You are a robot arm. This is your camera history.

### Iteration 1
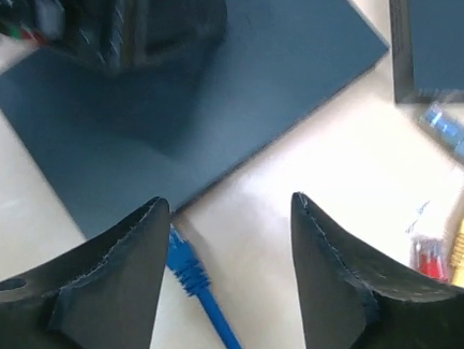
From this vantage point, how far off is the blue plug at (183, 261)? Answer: From the lens, the blue plug at (183, 261) is about 7.5in away.
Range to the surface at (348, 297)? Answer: By my estimate, the surface at (348, 297) is 2.7in from the camera.
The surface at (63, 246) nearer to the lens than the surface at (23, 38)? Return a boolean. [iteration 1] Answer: false
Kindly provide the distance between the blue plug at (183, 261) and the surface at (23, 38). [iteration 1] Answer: The blue plug at (183, 261) and the surface at (23, 38) sit about 4.4in from each other.

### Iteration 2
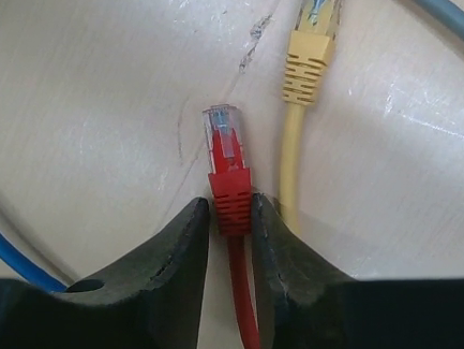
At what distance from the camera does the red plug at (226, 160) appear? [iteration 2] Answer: Measured from the camera, the red plug at (226, 160) is 5.6in away.

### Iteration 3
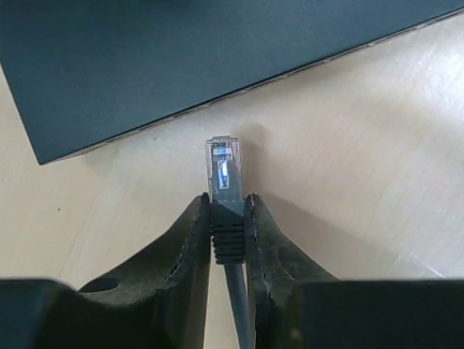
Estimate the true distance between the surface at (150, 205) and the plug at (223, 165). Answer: In the real scene, the surface at (150, 205) and the plug at (223, 165) are separated by 1.9in, point to point.
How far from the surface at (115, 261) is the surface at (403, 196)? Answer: The real-world distance between the surface at (403, 196) and the surface at (115, 261) is approximately 4.8in.

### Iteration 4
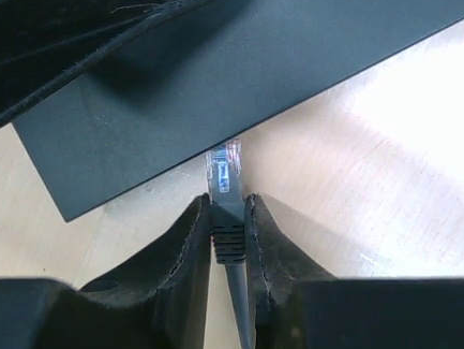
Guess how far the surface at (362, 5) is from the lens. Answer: The distance between the lens and the surface at (362, 5) is 4.7in.

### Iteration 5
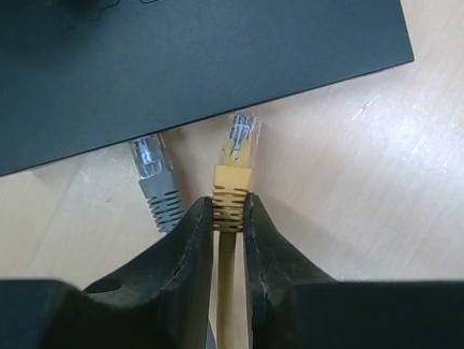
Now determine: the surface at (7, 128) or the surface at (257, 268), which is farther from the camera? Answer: From the camera's viewpoint, the farther of the surface at (7, 128) and the surface at (257, 268) is the surface at (7, 128).
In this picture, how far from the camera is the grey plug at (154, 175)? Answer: From where the picture was taken, the grey plug at (154, 175) is about 6.5in away.
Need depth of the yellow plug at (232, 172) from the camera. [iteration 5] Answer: The photo places the yellow plug at (232, 172) at a depth of 5.8in.
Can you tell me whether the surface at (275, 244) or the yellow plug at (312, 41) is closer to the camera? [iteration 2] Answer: When the surface at (275, 244) and the yellow plug at (312, 41) are compared by distance to the camera, the closer is the surface at (275, 244).
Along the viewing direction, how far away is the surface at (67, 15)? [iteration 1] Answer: The distance from the camera to the surface at (67, 15) is 4.5in.
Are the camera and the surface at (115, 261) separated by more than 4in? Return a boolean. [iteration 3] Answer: true
